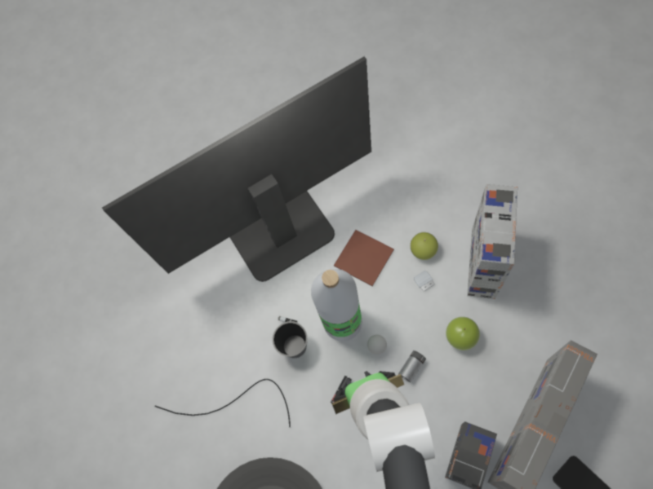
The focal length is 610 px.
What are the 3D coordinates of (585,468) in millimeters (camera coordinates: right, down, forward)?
(511, 442, 1207)

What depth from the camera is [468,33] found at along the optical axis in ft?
5.363

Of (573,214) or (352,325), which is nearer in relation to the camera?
(352,325)

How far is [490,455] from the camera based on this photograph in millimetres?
1175

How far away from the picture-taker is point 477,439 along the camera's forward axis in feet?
3.896

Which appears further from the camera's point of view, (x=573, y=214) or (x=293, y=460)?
(x=573, y=214)

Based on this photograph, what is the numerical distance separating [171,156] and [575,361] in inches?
42.03

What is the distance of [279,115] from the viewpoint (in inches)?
42.13

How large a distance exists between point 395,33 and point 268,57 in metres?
0.351

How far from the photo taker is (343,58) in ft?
5.391

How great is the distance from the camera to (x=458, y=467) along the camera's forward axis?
117.2 cm

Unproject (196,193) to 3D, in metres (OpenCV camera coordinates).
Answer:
(-0.239, -0.094, 1.123)

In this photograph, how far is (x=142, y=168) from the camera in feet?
5.167

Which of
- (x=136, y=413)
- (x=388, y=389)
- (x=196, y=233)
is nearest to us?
(x=388, y=389)

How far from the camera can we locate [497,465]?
3.949ft

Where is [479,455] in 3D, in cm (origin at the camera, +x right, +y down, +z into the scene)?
(29.4, 40.7, 117.6)

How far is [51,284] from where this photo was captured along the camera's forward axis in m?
1.478

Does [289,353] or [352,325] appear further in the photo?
[289,353]

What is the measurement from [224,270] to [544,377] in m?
0.739

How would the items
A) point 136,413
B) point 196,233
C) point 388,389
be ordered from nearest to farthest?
point 388,389
point 196,233
point 136,413

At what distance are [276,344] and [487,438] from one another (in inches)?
18.33

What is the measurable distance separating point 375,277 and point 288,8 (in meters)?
0.839

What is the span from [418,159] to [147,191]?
718 millimetres
